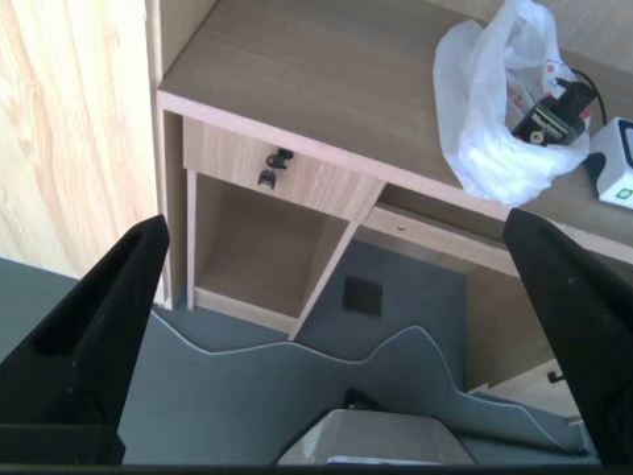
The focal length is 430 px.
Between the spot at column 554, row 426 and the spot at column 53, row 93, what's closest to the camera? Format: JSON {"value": "spot at column 53, row 93"}
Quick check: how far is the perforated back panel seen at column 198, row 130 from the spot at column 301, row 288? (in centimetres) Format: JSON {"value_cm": null}
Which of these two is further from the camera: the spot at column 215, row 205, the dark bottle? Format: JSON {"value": "spot at column 215, row 205"}
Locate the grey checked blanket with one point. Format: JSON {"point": null}
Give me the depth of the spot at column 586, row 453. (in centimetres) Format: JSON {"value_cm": 119.8}
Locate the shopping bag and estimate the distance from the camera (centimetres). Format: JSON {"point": [492, 106], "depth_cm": 54.2}
